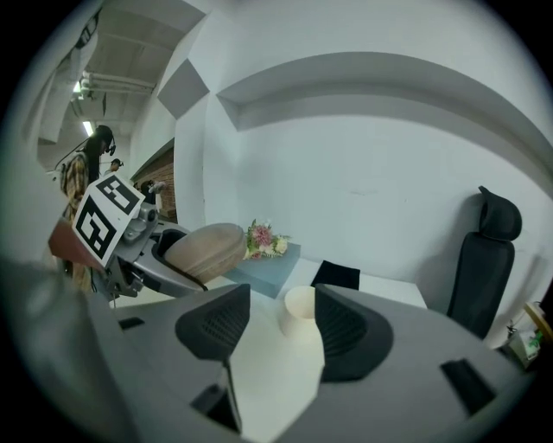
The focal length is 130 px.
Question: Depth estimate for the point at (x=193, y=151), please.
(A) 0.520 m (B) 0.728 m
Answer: A

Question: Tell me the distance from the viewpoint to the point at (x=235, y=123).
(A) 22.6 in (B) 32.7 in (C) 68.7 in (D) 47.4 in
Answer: A

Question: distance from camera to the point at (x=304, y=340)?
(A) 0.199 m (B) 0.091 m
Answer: A

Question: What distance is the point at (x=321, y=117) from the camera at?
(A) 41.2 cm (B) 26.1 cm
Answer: A

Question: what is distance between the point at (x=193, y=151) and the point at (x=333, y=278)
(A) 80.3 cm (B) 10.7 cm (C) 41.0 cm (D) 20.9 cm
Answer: A

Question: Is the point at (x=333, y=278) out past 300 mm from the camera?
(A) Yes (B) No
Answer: A

